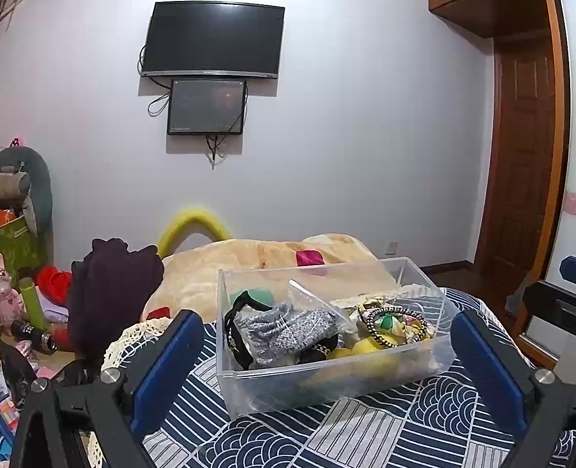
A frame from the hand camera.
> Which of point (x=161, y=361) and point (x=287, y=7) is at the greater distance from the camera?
point (x=287, y=7)
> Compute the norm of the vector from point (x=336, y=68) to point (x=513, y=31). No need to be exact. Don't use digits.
one hundred fifty-five centimetres
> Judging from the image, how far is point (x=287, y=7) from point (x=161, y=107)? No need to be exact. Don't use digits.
ninety-one centimetres
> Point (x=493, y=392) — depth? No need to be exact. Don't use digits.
seven centimetres
